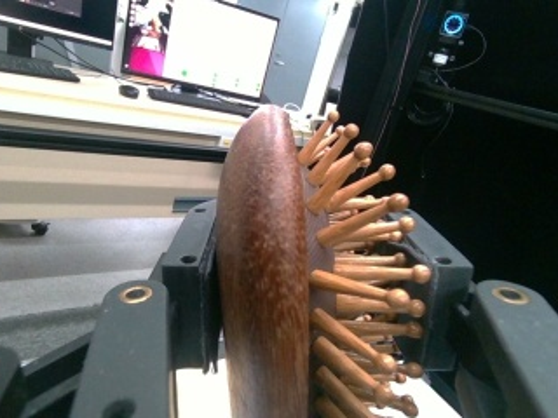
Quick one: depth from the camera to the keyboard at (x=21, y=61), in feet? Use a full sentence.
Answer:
The range from the camera to the keyboard at (x=21, y=61) is 4 ft.
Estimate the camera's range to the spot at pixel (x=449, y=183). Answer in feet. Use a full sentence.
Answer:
In this image, the depth of the spot at pixel (x=449, y=183) is roughly 4 ft.
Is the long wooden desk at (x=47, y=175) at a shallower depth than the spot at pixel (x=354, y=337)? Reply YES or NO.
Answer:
NO
